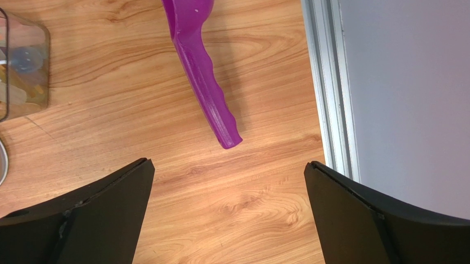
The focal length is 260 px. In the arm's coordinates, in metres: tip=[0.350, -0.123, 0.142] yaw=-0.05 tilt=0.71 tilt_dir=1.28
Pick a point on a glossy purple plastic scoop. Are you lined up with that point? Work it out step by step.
Glossy purple plastic scoop: pixel (188, 1)
Going straight down, the gripper lands at: (205, 125)
Offset right in the picture: about -0.015 m
Offset up in the picture: about 0.110 m
Picture right, in the arm's axes = (cos(yaw), sin(yaw)) = (cos(-0.05), sin(-0.05)) = (0.999, -0.050)
Picture up, in the arm's axes = (-sin(yaw), cos(yaw)) = (0.050, 0.999)
Move = offset right * picture right + offset up * picture up = -0.015 * (0.999, -0.050) + 0.110 * (0.050, 0.999) = (-0.009, 0.111) m
Goal = tip + move = (0.350, -0.123) + (-0.009, 0.111) = (0.341, -0.012) m
Distance to move = sqrt((-0.009)^2 + 0.111^2) = 0.111 m
Lined up (within 0.02 m)? 0.111 >= 0.02, so no
